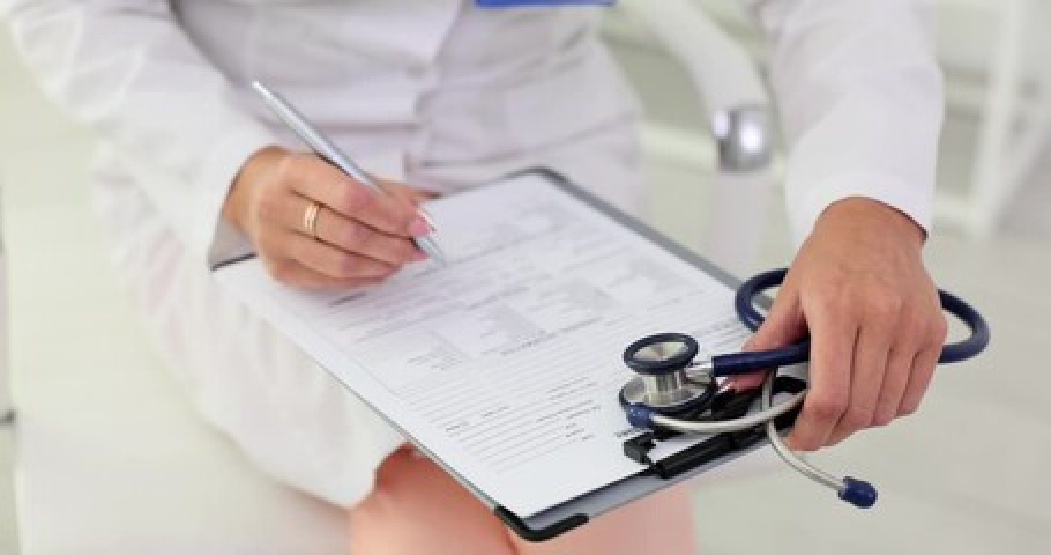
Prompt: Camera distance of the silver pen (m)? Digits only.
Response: 1.34

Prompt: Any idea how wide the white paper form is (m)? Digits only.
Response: 0.17

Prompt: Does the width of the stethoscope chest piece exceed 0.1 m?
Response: No

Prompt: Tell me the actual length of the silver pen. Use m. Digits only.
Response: 0.13

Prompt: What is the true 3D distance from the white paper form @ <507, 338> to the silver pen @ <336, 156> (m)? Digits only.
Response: 0.13

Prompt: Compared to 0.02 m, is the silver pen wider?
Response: No

